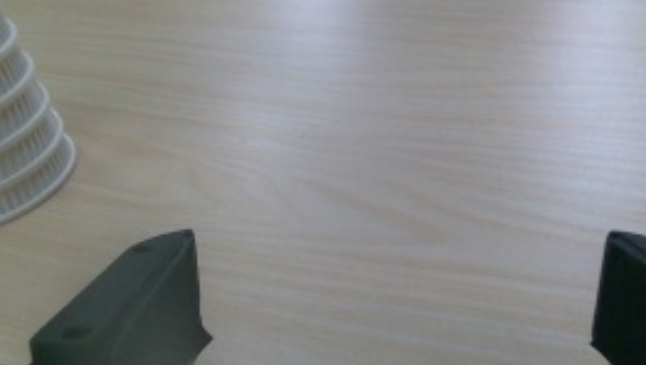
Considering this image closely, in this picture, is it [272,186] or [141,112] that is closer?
[272,186]

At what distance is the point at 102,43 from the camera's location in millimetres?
375

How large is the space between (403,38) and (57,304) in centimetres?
24.4

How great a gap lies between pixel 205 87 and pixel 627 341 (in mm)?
266

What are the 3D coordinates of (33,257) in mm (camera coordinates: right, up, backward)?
(-114, -30, -214)

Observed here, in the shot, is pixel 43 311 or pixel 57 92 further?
pixel 57 92

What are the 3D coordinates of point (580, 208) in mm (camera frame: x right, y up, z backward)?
(101, -10, -204)

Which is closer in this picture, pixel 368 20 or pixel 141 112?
pixel 141 112

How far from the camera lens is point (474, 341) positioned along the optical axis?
16.3 centimetres

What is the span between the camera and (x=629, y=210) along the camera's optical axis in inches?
7.90

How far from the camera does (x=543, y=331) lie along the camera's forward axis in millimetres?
162

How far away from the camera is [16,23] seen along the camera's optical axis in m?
0.416

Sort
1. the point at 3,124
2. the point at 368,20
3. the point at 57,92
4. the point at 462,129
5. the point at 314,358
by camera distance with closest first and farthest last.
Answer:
the point at 314,358 → the point at 3,124 → the point at 462,129 → the point at 57,92 → the point at 368,20

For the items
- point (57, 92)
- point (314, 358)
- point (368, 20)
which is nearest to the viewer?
point (314, 358)

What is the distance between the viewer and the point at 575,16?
341 mm

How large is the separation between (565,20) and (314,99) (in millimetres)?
173

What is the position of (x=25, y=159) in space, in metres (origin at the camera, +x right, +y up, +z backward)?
(-0.124, 0.009, -0.232)

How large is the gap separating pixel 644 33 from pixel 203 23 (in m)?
0.282

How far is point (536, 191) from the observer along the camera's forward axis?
21.5cm

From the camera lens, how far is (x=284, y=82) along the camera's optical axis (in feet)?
1.005

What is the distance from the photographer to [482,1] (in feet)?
1.224

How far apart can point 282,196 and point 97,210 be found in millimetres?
80

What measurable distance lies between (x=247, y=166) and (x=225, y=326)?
3.49 inches
